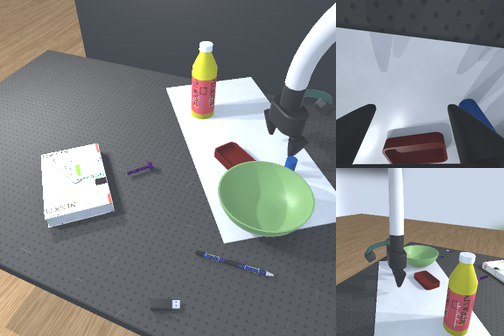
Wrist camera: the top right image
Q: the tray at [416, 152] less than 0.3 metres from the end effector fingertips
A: yes
